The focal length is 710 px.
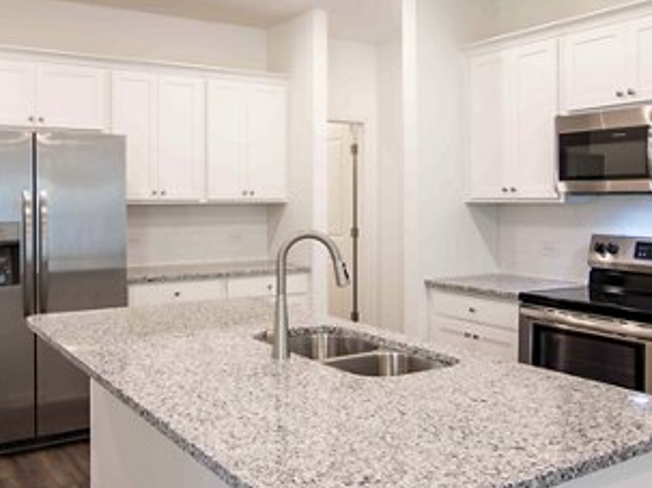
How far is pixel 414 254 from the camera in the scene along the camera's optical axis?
4.09 m

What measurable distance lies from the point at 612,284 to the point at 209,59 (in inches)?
123

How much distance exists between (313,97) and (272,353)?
118 inches

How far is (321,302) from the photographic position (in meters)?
4.92

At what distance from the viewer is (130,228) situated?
4785 millimetres

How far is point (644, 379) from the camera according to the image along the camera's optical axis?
3047 millimetres

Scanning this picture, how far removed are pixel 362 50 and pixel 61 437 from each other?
377cm

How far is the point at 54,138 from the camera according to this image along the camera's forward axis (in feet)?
12.6

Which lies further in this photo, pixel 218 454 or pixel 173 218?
pixel 173 218

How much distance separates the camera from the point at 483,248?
4374 millimetres

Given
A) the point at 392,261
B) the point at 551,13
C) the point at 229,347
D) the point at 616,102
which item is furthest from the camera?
the point at 392,261

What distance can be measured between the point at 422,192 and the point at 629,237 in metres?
1.08

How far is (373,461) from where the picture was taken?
1.28 meters

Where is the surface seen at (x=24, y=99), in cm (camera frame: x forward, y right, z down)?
(402, -175, -84)

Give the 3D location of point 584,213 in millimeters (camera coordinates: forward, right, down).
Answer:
(3973, 1404, -172)

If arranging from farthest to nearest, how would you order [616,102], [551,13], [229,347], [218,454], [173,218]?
1. [173,218]
2. [551,13]
3. [616,102]
4. [229,347]
5. [218,454]

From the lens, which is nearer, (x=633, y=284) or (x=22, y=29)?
(x=633, y=284)

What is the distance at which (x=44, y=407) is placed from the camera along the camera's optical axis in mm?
3910

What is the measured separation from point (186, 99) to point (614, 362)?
297cm

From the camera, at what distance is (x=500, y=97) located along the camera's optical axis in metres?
4.02

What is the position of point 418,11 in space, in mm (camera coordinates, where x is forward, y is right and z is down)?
(4025, 527, -1333)

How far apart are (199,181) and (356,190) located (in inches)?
73.4

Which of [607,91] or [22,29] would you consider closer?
[607,91]
